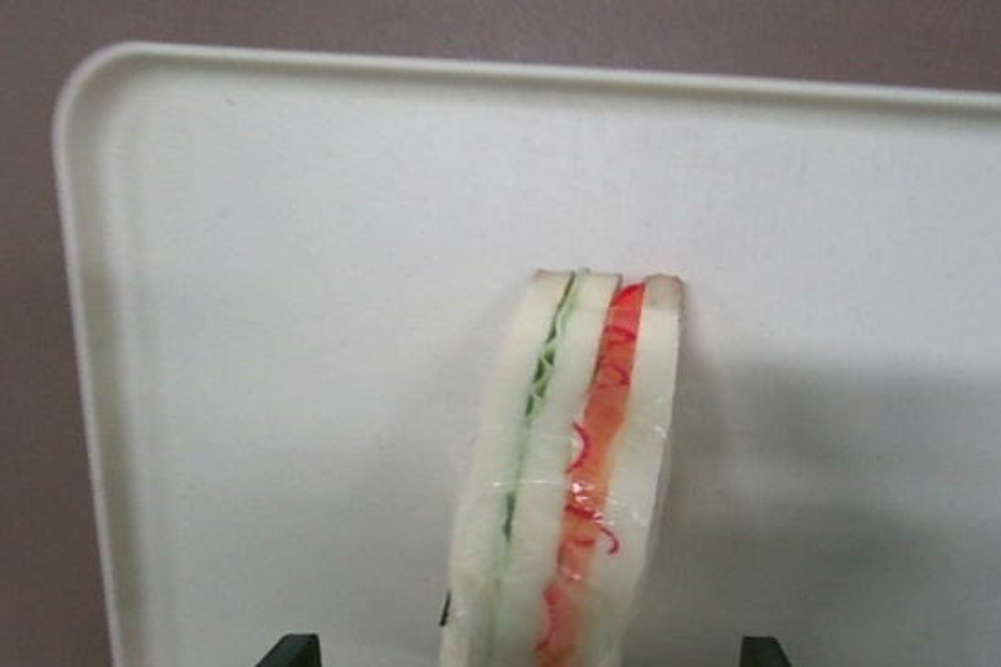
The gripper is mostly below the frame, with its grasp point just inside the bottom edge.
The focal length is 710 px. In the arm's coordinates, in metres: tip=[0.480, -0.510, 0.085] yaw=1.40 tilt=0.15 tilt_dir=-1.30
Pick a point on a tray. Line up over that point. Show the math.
Tray: pixel (914, 245)
Where the gripper would land: (537, 645)
Error right in the image: about 0.098 m
Error up in the image: about 0.089 m
Image right, in the arm's axes = (cos(yaw), sin(yaw)) = (cos(1.40), sin(1.40)) = (0.170, 0.985)
Image up, in the arm's axes = (-sin(yaw), cos(yaw)) = (-0.985, 0.170)
Move = error right * image right + error up * image up = 0.098 * (0.170, 0.985) + 0.089 * (-0.985, 0.170) = (-0.071, 0.112) m
Target = tip + move = (0.480, -0.510) + (-0.071, 0.112) = (0.409, -0.398) m
Length of the move = sqrt((-0.071)^2 + 0.112^2) = 0.133 m
Lined up to begin with (within 0.02 m)? 0.133 >= 0.02, so no
